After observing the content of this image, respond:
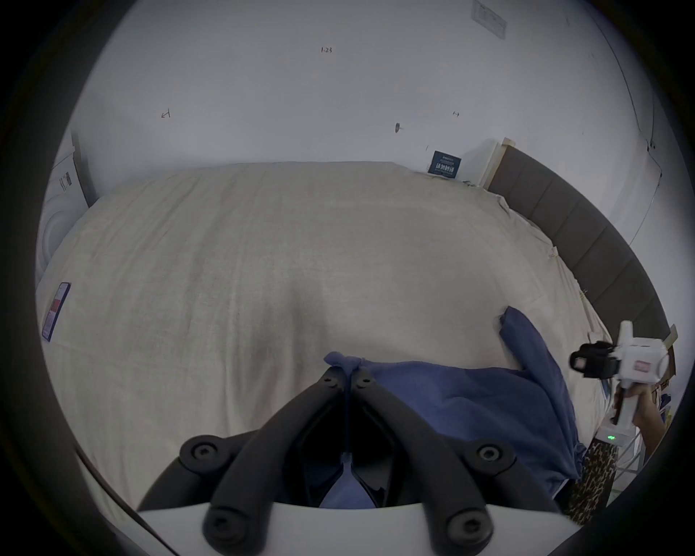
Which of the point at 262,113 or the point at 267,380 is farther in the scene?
the point at 262,113

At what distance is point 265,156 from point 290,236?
23.16 inches

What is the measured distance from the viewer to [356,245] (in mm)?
379

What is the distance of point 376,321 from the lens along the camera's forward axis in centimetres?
28.1

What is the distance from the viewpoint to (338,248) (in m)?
0.365

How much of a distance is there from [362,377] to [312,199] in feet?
1.505

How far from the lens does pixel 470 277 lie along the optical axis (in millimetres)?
376

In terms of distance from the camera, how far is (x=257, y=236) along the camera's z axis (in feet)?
1.157

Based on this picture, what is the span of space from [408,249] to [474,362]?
24.4cm

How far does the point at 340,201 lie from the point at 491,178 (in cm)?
94.5

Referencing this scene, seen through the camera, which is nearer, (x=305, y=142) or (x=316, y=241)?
(x=316, y=241)

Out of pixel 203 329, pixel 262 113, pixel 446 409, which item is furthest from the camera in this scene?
pixel 262 113

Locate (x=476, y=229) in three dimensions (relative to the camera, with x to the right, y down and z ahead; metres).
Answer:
(0.375, -0.143, 0.513)

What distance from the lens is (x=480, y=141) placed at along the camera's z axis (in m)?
0.766

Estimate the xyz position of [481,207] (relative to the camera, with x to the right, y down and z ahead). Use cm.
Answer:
(50.3, -26.7, 64.1)

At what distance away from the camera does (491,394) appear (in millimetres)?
204

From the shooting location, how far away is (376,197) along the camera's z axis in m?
0.531

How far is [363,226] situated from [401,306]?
0.662 ft

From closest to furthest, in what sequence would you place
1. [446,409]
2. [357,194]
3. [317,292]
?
[446,409]
[317,292]
[357,194]

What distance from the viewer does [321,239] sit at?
37.5 cm

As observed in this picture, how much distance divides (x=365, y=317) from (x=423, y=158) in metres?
0.901

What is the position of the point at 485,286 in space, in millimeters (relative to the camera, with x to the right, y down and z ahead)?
(288, 17, 367)

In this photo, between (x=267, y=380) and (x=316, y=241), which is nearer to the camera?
(x=267, y=380)
